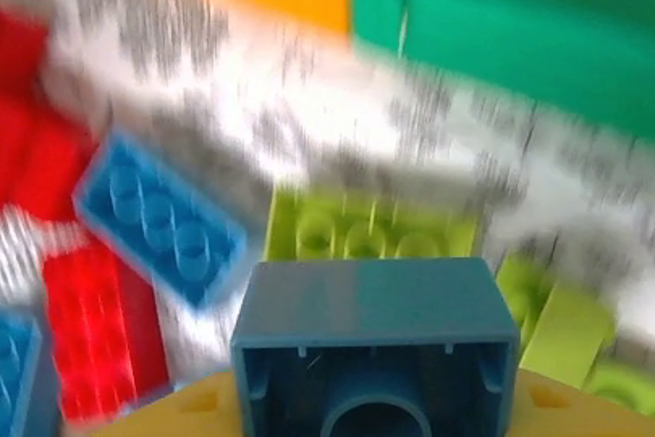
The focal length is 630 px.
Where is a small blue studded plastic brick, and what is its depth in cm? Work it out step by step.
Location: (135, 201)
Edges: (127, 261), (188, 185)
Apparent size = √((188 − 127)² + (261 − 185)²) = 97 px
Actual size ≈ 3.4 cm
Distance from the camera = focal length × actual size / apparent size = 630 × 3.4 / 97 = 22.1 cm
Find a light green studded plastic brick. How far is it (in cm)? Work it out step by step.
Location: (314, 225)
Edges: (269, 224), (477, 224)
Apparent size = 477 − 269 = 208 px
Actual size ≈ 6.5 cm
Distance from the camera = focal length × actual size / apparent size = 630 × 6.5 / 208 = 19.7 cm
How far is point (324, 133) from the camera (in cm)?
21.8
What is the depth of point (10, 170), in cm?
22.1
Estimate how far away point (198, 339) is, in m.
0.229
